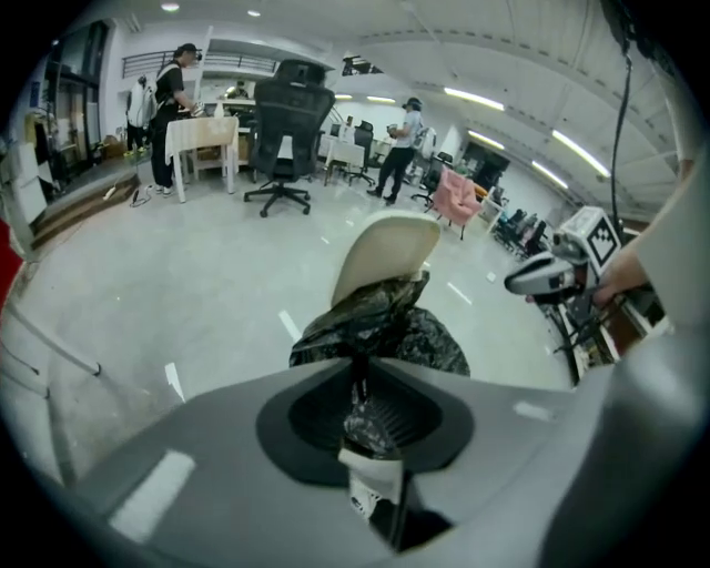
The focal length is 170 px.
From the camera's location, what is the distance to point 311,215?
1.460 metres

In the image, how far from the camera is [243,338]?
0.574 m

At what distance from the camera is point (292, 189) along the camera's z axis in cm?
150.6

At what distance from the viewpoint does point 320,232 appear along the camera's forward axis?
4.259 feet

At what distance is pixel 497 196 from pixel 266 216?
16.264ft

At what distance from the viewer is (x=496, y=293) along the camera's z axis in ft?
4.958

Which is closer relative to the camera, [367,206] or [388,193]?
[367,206]

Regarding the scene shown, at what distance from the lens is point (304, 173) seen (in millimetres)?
1168

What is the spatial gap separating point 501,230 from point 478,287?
13.609ft

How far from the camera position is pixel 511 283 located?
207mm

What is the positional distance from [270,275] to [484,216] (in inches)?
245.15

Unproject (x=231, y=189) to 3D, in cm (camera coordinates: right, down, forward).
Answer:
(-130.3, -92.1, 137.1)

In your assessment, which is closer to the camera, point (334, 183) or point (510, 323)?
point (510, 323)

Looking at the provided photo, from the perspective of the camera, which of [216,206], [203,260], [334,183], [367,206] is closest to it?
[203,260]

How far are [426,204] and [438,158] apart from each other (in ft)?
3.922

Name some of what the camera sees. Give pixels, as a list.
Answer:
- bag (383, 328)
- black office chair (291, 117)

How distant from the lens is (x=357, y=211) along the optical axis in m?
1.847

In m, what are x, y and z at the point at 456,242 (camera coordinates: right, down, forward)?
(1.443, -0.517, 2.198)
